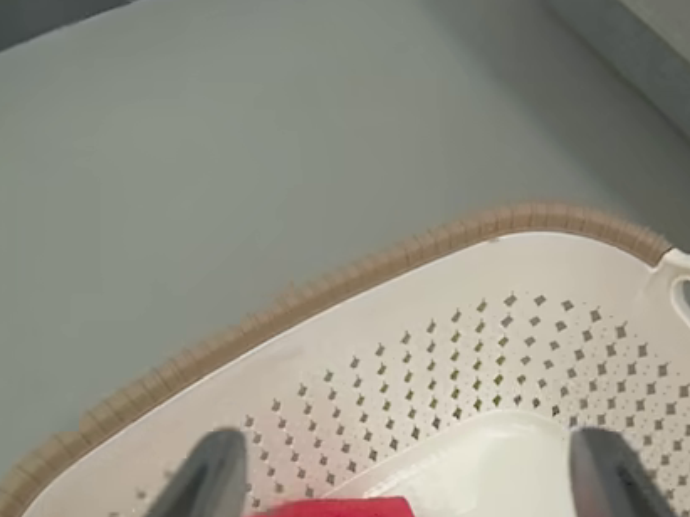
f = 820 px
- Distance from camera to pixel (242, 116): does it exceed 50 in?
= no
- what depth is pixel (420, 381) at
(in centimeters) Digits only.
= 38.2
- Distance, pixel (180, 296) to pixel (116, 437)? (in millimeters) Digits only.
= 184
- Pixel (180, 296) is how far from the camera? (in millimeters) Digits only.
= 476
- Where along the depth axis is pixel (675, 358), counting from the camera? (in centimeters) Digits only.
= 33.2
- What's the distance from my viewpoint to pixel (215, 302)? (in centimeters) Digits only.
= 47.3
